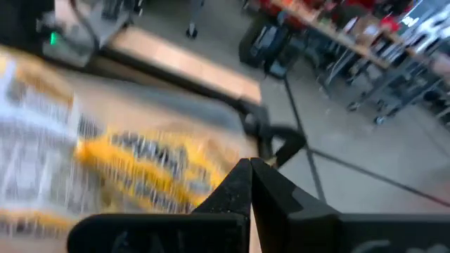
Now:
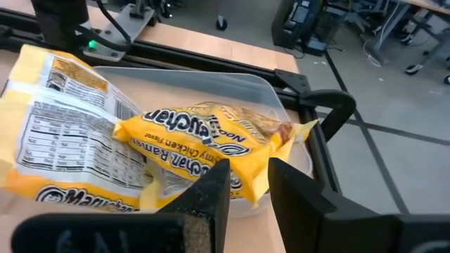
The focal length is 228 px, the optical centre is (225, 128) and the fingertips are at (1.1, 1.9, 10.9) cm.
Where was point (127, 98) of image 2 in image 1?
[92, 113]
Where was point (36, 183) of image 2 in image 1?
out of view
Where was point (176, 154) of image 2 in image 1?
[140, 182]
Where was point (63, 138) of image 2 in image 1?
[17, 158]
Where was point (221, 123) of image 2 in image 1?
[189, 157]
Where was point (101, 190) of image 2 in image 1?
[54, 217]
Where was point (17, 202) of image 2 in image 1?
out of view
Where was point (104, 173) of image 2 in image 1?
[59, 198]
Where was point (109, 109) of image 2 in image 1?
[72, 126]
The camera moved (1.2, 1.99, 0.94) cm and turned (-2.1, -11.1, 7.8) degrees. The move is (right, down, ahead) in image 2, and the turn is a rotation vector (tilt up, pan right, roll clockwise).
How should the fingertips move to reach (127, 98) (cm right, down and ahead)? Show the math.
In image 1: (92, 113)
Lens distortion: small
Without the rotation = (92, 113) rotated by (2.1, 11.1, -7.8) degrees = (144, 120)
Parallax in y = 120 − 98 = 22 px
Pixels from centre = 120 − 128 = -8 px
Depth = (focal length × move down − pixels from centre × move ahead) ÷ parallax = (228 × 1.99 − (-8) × 0.94) ÷ 22 = (453.72 − (-7.52)) ÷ 22 = 461.24 ÷ 22 = 21.0 cm
Right of the camera = (x − centre x) × depth ÷ focal length = (127 − 225) × 21.0 ÷ 228 = -9.0 cm
Down from the camera = (y − centre y) × depth ÷ focal length = (98 − 128) × 21.0 ÷ 228 = -2.8 cm
From the fingertips = (right, down, depth) − fingertips = (-9.0, -2.8, 21.0) − (1.1, 1.9, 10.9) = (-10.1, -4.7, 10.1) cm
Between the fingers? no
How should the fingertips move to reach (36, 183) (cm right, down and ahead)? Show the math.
In image 1: out of view, so can't triangulate
Estimated depth ≈ 12.2 cm
Right of the camera ≈ -10.3 cm
Down from the camera ≈ 3.0 cm
From the fingertips = (right, down, depth) − fingertips = (-10.3, 3.0, 12.2) − (1.1, 1.9, 10.9) = (-11.4, 1.1, 1.3) cm
Between the fingers? no
